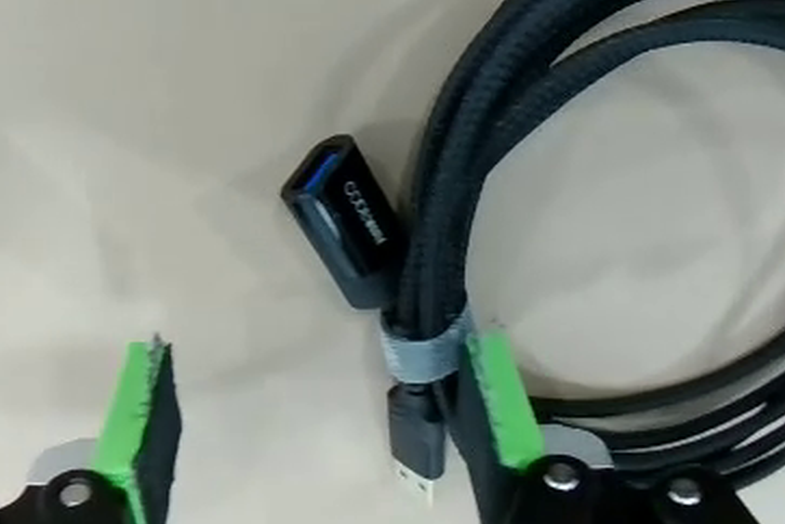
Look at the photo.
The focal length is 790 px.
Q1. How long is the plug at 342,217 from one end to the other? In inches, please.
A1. Maybe 1.2 in.

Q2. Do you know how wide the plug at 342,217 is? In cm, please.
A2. Close to 1.6 cm.

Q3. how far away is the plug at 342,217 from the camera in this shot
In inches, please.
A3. About 5.5 in.

